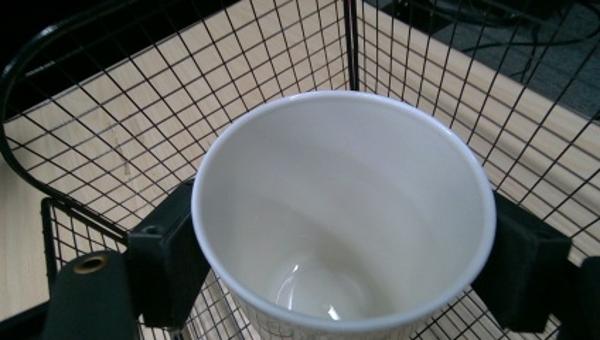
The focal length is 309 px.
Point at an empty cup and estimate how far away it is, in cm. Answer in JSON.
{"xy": [340, 213], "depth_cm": 11.5}
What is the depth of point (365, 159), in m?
0.10
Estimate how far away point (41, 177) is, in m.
0.32
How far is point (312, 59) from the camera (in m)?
0.34
